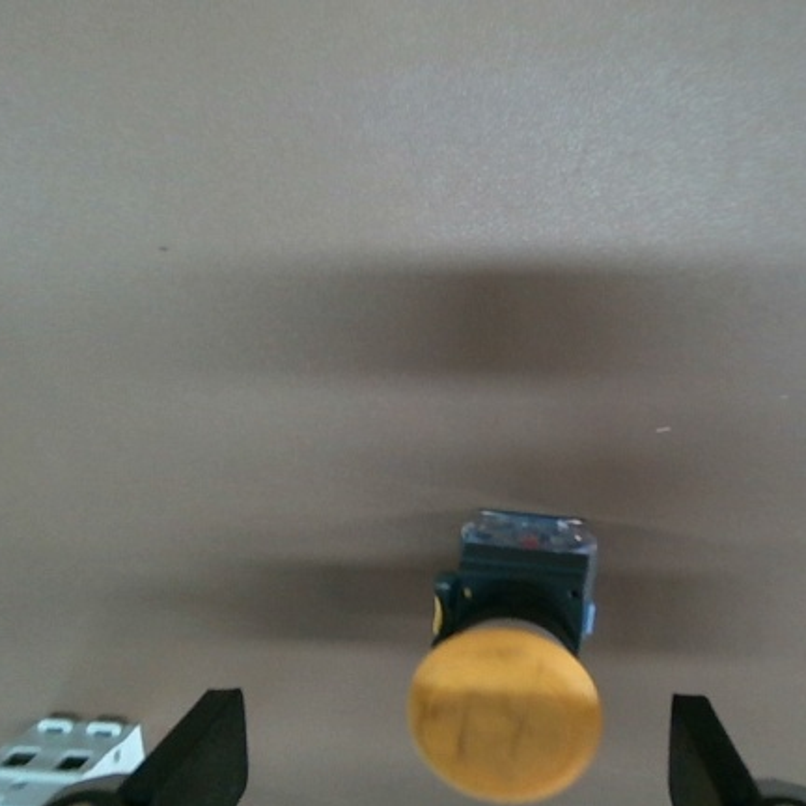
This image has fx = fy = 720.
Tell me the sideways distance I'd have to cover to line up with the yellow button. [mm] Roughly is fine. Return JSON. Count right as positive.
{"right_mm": 9}

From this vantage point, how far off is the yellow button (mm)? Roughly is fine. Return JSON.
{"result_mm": 138}

